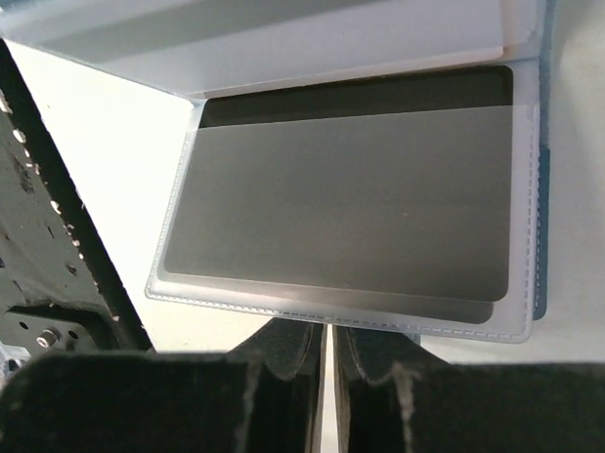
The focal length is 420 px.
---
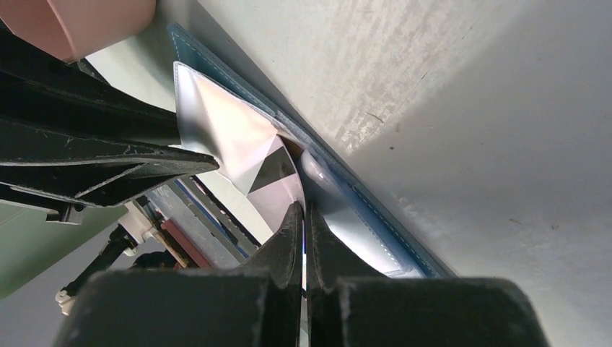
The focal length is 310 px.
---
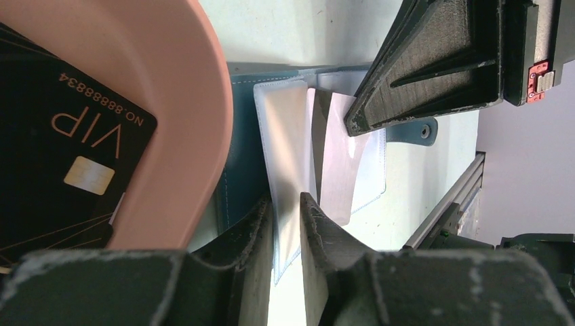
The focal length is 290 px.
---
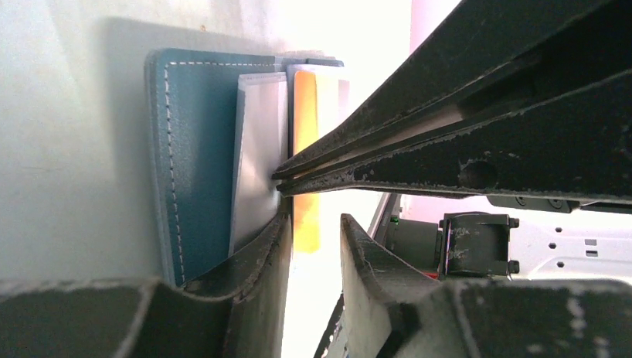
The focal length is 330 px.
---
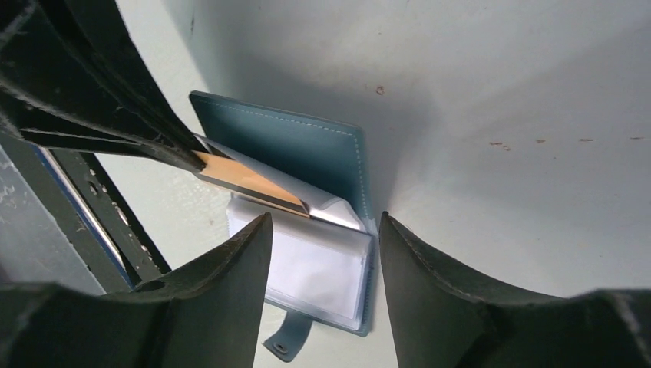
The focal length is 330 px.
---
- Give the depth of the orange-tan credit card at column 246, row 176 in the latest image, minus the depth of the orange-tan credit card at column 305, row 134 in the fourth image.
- 41 millimeters.
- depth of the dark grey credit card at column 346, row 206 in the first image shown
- 95 millimeters.
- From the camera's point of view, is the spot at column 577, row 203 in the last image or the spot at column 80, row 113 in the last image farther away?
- The spot at column 577, row 203 in the last image.
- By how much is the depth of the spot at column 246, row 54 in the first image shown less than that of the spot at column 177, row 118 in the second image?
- 77 millimeters.
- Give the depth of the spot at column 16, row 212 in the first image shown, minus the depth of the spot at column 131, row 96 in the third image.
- 117 millimeters.
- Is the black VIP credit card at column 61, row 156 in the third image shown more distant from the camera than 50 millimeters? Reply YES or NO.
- YES.
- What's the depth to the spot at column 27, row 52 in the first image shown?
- 159 millimeters.
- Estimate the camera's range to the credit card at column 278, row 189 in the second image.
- 166 millimeters.
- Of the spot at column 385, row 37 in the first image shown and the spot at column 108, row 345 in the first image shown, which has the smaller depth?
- The spot at column 385, row 37 in the first image shown.
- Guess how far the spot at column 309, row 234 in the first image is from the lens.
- 97 millimeters.
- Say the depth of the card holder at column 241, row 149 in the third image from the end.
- 137 millimeters.
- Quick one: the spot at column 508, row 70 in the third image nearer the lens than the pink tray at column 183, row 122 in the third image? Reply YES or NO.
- NO.
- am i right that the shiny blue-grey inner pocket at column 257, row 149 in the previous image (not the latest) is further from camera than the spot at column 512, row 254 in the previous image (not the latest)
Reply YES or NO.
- NO.
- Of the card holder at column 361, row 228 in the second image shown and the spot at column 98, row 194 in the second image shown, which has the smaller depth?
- The card holder at column 361, row 228 in the second image shown.
